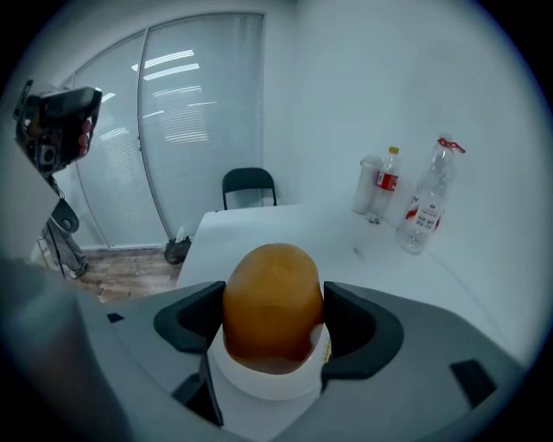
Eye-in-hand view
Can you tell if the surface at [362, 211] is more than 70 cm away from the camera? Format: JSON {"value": false}
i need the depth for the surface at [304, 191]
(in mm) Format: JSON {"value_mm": 1082}
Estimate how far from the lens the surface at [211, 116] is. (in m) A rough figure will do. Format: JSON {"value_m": 0.89}
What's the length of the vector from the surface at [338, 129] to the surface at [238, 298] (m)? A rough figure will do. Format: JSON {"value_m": 0.74}
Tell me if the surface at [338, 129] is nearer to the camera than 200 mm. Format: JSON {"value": false}
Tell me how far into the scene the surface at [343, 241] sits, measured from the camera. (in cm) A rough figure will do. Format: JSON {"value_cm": 32}
